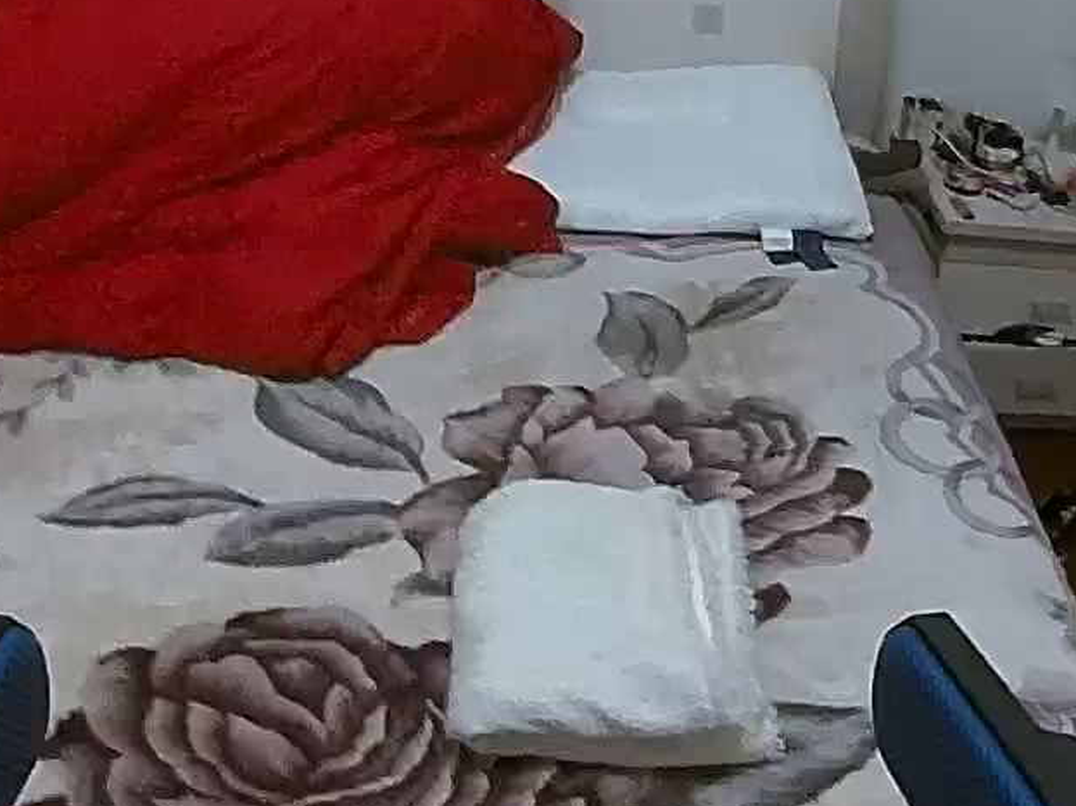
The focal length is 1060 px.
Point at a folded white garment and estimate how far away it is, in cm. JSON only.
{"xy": [608, 620], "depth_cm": 85.2}
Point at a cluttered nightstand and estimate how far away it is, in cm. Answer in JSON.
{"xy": [1049, 251], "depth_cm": 162.4}
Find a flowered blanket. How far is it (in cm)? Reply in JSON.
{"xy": [272, 803], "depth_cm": 76.4}
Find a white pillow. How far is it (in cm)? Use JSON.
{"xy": [698, 157], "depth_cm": 159.9}
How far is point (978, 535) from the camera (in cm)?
101.5
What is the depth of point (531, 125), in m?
1.599
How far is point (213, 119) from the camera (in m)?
1.313
